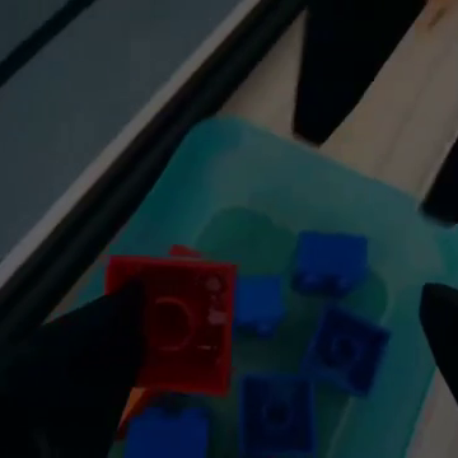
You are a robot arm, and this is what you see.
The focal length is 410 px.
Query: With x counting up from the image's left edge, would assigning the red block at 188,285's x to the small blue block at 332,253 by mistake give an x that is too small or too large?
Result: too small
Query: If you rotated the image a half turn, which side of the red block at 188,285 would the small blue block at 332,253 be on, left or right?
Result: left
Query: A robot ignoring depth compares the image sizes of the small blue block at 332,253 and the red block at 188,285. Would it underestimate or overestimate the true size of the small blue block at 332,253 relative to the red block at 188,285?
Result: underestimate
